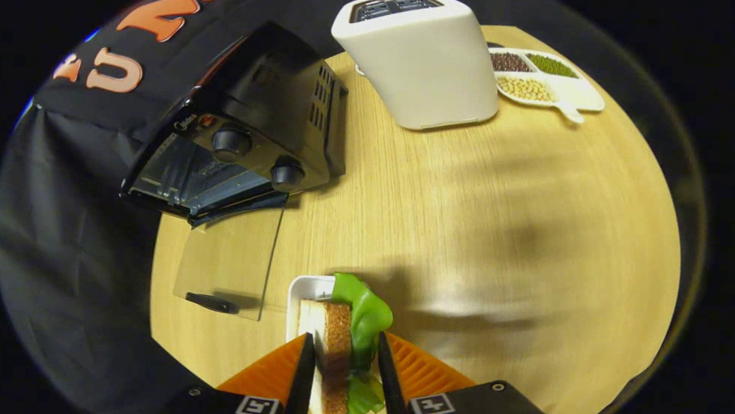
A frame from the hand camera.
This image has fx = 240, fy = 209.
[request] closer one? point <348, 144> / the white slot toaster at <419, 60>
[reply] white slot toaster at <419, 60>
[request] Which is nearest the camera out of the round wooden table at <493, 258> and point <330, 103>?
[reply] round wooden table at <493, 258>
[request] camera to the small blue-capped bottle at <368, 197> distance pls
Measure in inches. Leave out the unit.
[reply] can't see any small blue-capped bottle
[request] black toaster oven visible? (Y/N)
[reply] Y
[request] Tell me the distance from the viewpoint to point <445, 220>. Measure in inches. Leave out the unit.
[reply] 8.9
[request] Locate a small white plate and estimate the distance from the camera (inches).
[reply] <304, 292>, 8.3in
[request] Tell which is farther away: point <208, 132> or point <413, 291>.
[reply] point <413, 291>
